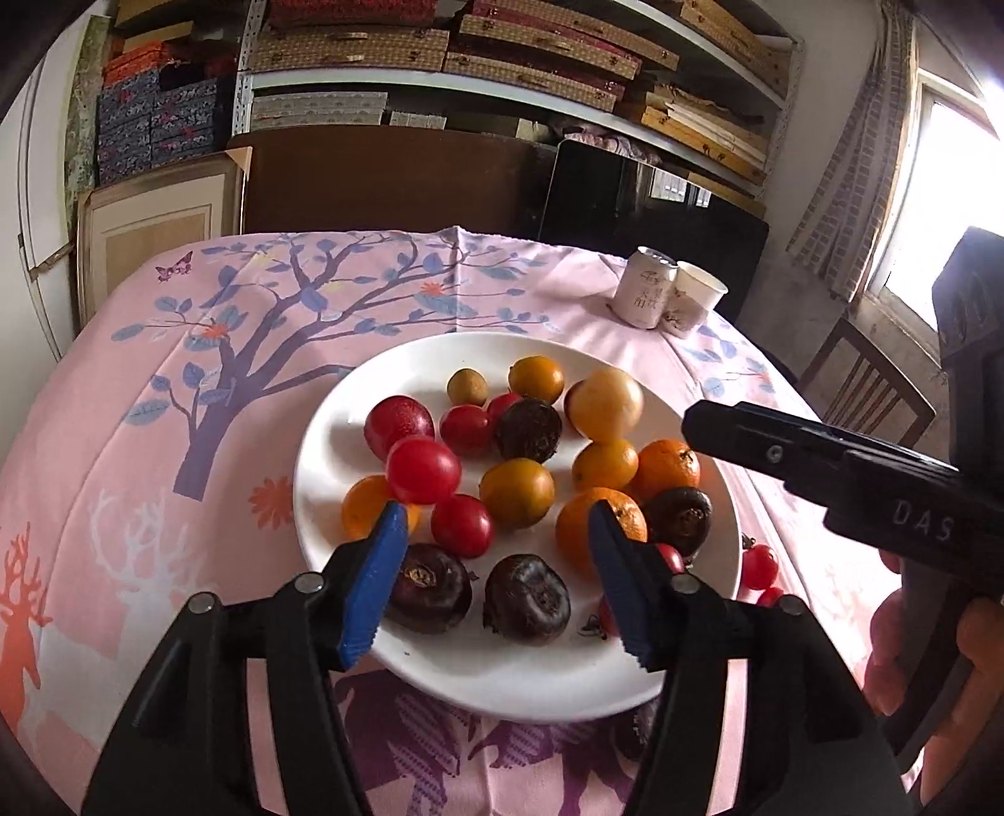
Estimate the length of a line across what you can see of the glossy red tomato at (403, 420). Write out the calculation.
Real size ≈ 3.7 cm
Edges: (365, 438), (427, 410)
Size in the image = √((427 − 365)² + (438 − 410)²) = 68 px
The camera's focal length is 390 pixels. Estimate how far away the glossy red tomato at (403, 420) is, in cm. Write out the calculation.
Depth = focal length × real size / size in the image = 390 × 3.7 / 68 = 21.2 cm
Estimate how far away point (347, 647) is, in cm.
6.3
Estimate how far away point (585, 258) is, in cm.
58.0
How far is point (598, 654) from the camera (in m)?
0.155
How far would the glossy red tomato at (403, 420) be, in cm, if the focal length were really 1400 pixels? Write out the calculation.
Depth = focal length × real size / size in the image = 1400 × 3.7 / 68 = 76.2 cm
